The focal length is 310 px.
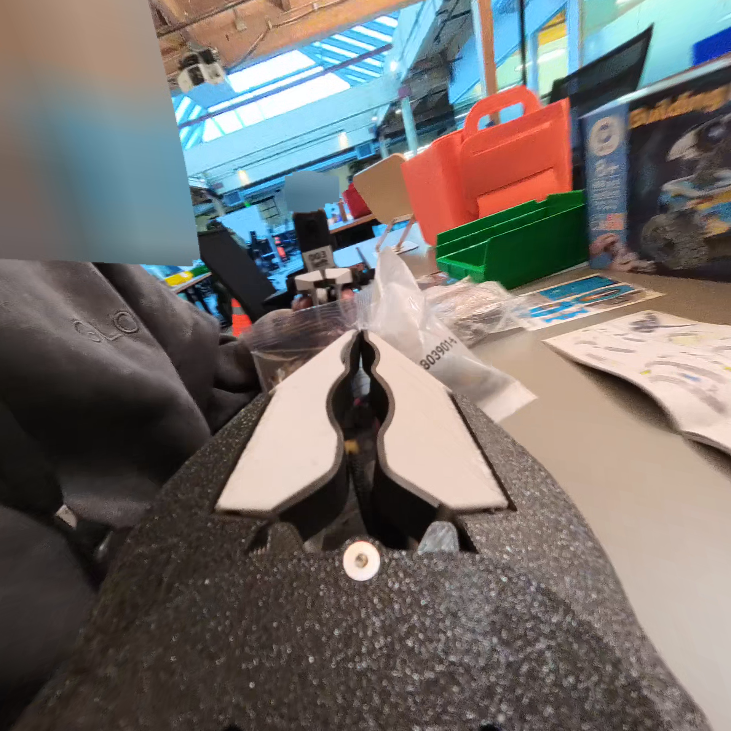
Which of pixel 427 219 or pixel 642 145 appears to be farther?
pixel 427 219

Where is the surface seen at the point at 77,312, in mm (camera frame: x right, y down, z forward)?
(-245, -45, 261)

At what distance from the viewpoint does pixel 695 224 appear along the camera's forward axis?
37.4 centimetres

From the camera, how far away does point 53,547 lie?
0.609 feet

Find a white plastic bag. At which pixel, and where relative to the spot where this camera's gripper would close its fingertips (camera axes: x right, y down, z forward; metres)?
(415, 335), offset (0.024, 0.001, -0.009)

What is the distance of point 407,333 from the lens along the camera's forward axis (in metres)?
0.143

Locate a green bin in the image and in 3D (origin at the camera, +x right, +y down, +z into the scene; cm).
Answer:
(514, 238), at (24.4, -20.9, 50.3)

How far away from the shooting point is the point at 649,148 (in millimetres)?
379

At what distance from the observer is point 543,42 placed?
4.668m

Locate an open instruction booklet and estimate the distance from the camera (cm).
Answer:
[653,356], 28.0 cm

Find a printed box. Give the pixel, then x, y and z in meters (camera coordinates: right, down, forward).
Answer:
[672,177], at (0.373, -0.228, 0.373)

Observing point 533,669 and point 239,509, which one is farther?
point 239,509

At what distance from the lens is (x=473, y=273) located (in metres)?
0.559

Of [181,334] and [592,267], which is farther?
[592,267]

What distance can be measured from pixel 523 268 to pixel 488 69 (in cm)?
540.8

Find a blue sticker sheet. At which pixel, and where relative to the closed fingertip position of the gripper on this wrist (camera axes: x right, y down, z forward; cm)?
(586, 297), offset (32.3, -8.5, 29.5)

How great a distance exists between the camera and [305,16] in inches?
151.73

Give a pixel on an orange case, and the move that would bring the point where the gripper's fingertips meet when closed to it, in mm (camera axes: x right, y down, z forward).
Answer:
[495, 158], offset (280, -430, 509)

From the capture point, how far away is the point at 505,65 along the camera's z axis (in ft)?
15.492

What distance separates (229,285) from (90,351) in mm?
1029

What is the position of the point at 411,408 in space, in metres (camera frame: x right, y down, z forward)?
(0.014, 0.013, 0.090)

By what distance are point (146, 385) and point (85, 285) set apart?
0.104 metres

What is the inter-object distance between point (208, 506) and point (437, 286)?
1.961ft
